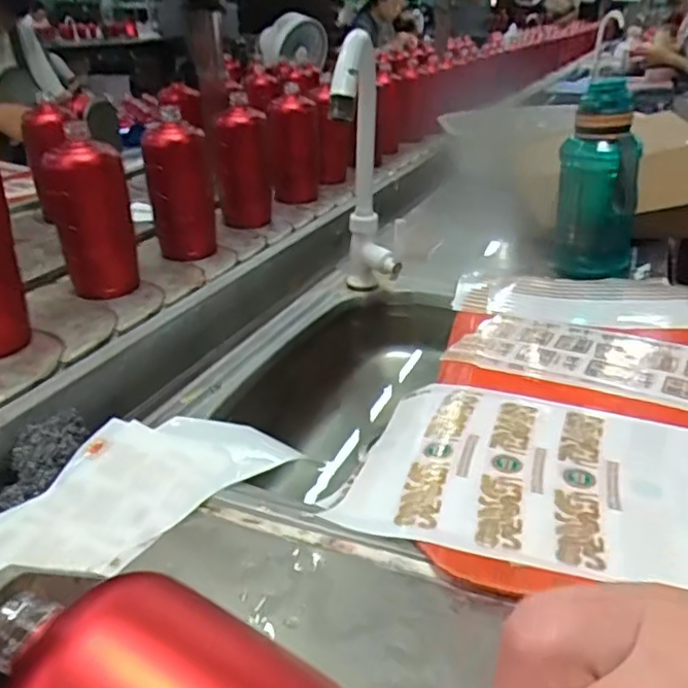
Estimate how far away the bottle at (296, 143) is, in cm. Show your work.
Endpoints: (290, 81), (296, 204)
Real span ≈ 20.5 cm
Span in pixels = √((296 - 290)² + (204 - 81)²) = 123 px
Focal length ≈ 640 px
Distance = focal length · real span / span in pixels = 640 · 20.5 / 123 = 106.7 cm
